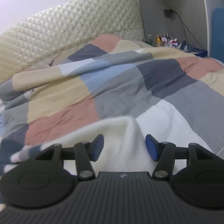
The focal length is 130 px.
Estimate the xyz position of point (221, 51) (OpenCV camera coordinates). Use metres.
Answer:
(0.828, -0.463, 0.622)

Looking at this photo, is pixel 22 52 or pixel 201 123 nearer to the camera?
pixel 201 123

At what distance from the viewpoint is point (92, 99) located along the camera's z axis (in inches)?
14.85

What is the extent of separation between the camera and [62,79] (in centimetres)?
46.9

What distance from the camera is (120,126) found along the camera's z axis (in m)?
0.176

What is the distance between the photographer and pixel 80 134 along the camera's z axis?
0.186 m

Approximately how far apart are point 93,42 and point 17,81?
495 mm

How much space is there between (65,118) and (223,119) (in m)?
0.394

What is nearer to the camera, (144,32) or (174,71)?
(174,71)

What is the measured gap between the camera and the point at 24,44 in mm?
709

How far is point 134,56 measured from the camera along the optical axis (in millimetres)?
459

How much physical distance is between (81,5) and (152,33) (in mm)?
691

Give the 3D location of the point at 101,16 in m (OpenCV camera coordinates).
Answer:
(-0.102, -0.729, 0.779)

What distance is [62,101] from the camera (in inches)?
15.87

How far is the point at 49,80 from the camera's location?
1.516ft

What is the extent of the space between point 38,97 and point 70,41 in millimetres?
587

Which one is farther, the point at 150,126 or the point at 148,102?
the point at 148,102
